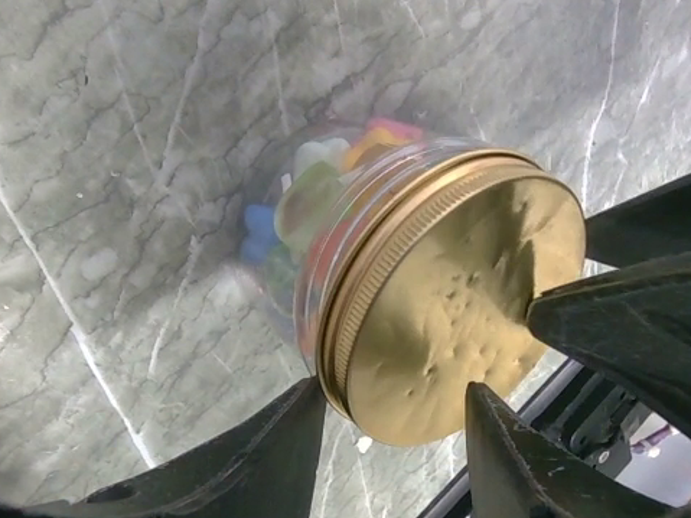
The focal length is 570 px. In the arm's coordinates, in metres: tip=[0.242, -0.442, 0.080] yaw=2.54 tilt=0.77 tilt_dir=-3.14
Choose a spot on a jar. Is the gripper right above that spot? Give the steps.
Jar: at (403, 244)
Going straight down, the gripper lands at: (392, 391)
Gap right in the image ≈ -0.003 m
Gap up in the image ≈ 0.044 m
Image right, in the arm's axes = (cos(yaw), sin(yaw)) = (cos(2.54), sin(2.54)) = (-0.824, 0.566)
Image up, in the arm's axes = (-sin(yaw), cos(yaw)) = (-0.566, -0.824)
Move = gap right × image right + gap up × image up = -0.003 × (-0.824, 0.566) + 0.044 × (-0.566, -0.824) = (-0.022, -0.038) m
New position = tip + move = (0.242, -0.442) + (-0.022, -0.038) = (0.220, -0.480) m
Distance to move = √((-0.022)² + (-0.038)²) = 0.044 m
Lined up (within 0.02 m)? 0.044 ≥ 0.02, so no
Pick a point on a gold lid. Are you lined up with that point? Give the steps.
Gold lid: at (424, 319)
Going straight down, the gripper lands at: (392, 391)
Gap right in the image ≈ 0.003 m
Gap up in the image ≈ 0.024 m
Image right, in the arm's axes = (cos(yaw), sin(yaw)) = (cos(2.54), sin(2.54)) = (-0.824, 0.566)
Image up, in the arm's axes = (-sin(yaw), cos(yaw)) = (-0.566, -0.824)
Move = gap right × image right + gap up × image up = 0.003 × (-0.824, 0.566) + 0.024 × (-0.566, -0.824) = (-0.016, -0.018) m
New position = tip + move = (0.242, -0.442) + (-0.016, -0.018) = (0.226, -0.460) m
Distance to move = √((-0.016)² + (-0.018)²) = 0.024 m
Lined up (within 0.02 m)? 0.024 ≥ 0.02, so no
